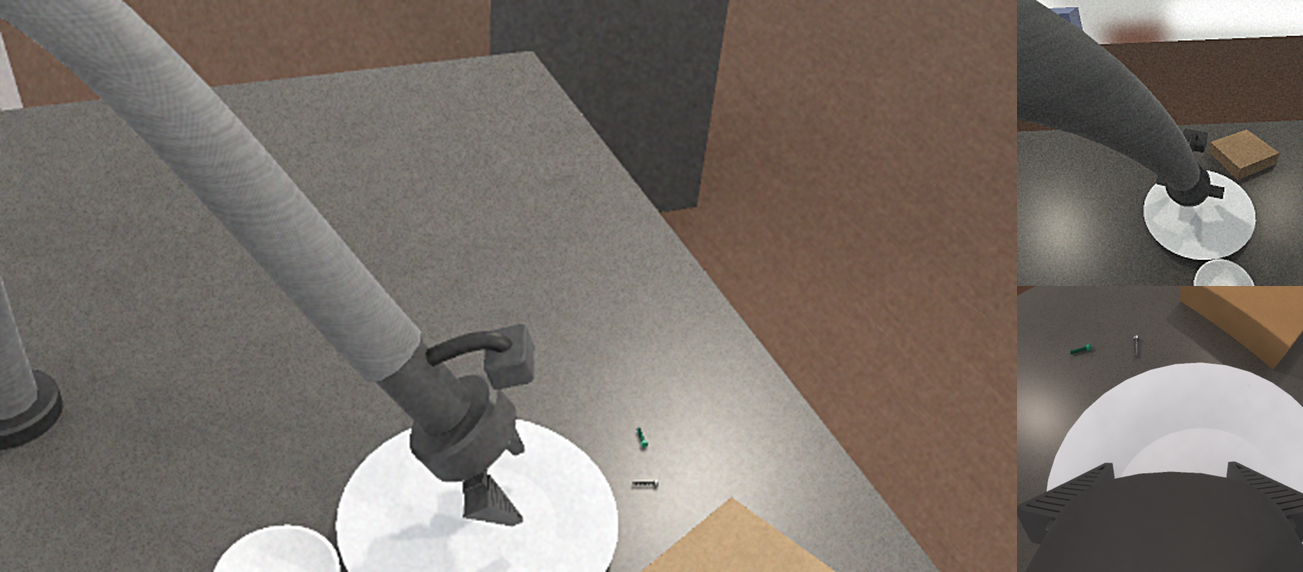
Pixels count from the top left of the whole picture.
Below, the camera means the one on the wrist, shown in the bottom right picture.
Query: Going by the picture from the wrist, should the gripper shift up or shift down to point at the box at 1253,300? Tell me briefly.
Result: Up, in its own frame.
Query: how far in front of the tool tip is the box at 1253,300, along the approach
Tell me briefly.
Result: 6.9 centimetres or so.
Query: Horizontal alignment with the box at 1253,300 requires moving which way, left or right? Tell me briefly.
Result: Right, I think.
